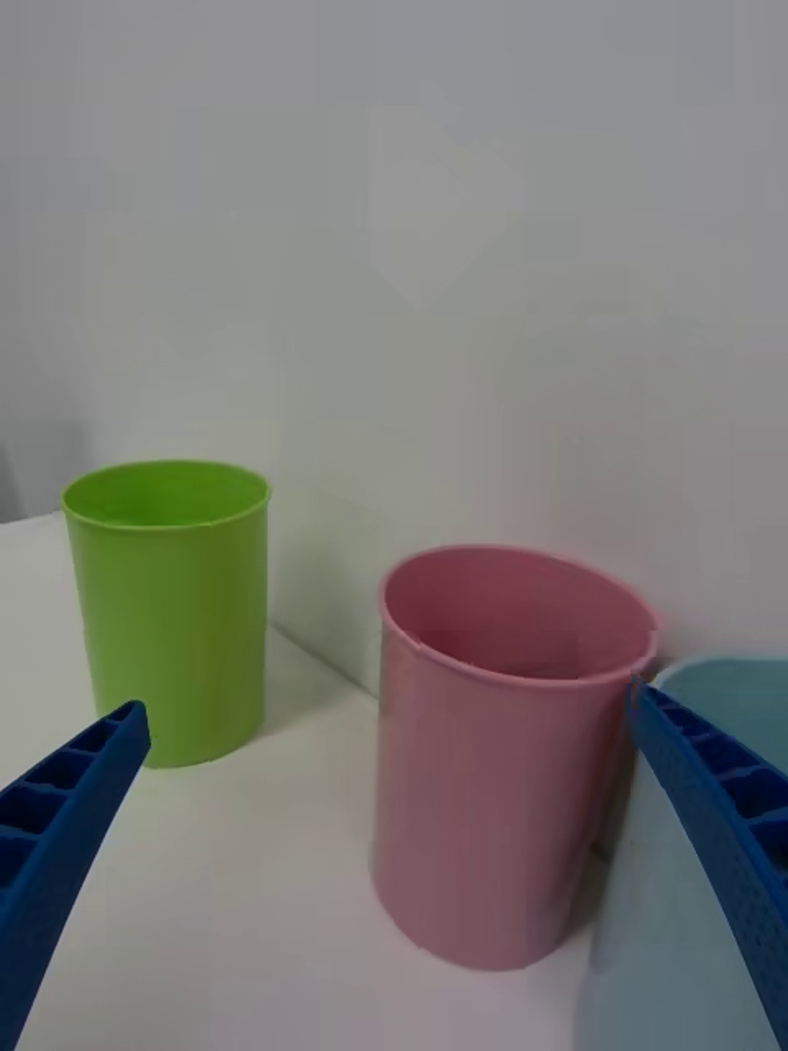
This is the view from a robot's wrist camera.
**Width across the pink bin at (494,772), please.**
roughly 14.3cm

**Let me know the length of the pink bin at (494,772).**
roughly 27.0cm

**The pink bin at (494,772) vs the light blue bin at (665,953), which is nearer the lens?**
the light blue bin

